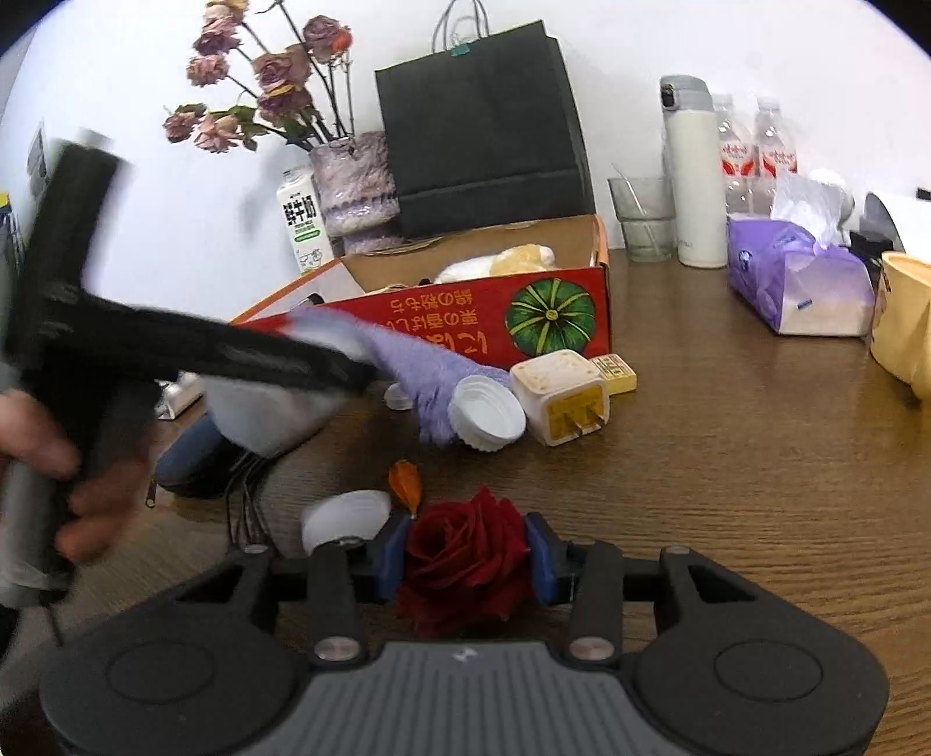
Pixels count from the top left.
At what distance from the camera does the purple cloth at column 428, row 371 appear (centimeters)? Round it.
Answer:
Roughly 23cm.
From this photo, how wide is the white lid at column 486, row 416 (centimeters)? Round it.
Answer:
Roughly 4cm.
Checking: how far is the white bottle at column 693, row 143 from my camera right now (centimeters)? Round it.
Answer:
Roughly 35cm.
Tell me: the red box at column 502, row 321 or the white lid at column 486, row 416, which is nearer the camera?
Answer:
The white lid.
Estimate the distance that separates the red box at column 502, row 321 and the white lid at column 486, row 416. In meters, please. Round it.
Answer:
Roughly 0.09m.
